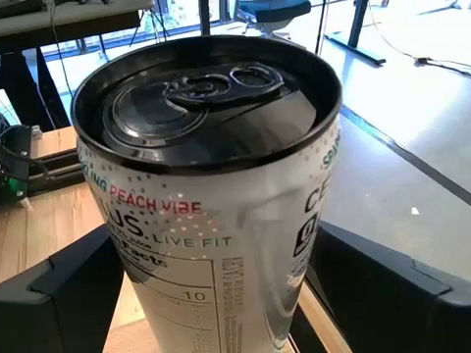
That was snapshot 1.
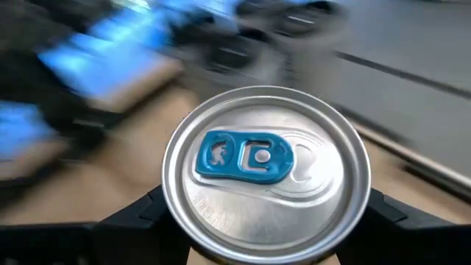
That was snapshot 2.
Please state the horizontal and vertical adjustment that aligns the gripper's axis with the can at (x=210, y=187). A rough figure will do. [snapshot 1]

8 mm to the left, 34 mm up

